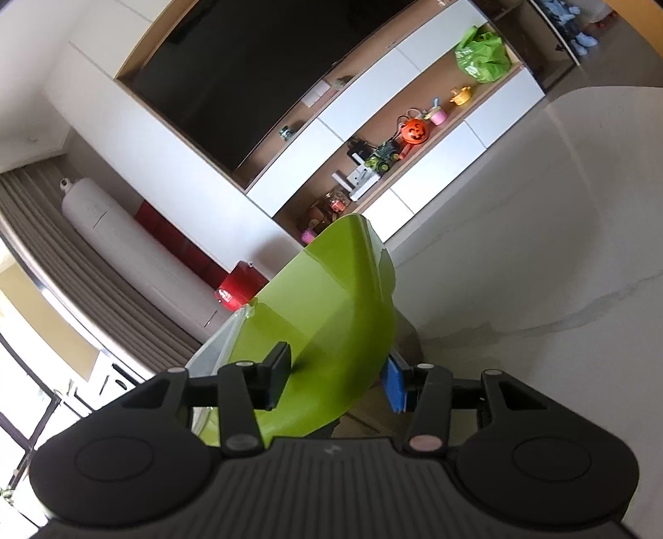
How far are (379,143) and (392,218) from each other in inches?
22.15

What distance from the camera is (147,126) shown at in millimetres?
1607

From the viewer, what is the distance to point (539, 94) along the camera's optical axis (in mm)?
1452

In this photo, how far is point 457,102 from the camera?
67.26 inches

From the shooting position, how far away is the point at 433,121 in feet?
5.874

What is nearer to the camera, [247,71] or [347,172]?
[247,71]

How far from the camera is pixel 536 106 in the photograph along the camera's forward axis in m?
1.487

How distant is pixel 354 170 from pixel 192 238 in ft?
3.954

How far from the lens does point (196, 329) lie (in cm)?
197.0

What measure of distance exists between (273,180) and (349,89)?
727 millimetres

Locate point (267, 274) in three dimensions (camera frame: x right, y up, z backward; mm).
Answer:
(-428, -33, -2058)

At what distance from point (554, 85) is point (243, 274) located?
7.727ft

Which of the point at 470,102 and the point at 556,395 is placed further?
the point at 470,102

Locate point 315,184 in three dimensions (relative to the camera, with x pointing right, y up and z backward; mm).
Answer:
(-111, 600, -2134)

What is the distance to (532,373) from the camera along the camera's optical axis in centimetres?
21.3

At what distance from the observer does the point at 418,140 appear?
71.37 inches

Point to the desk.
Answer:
(563, 256)
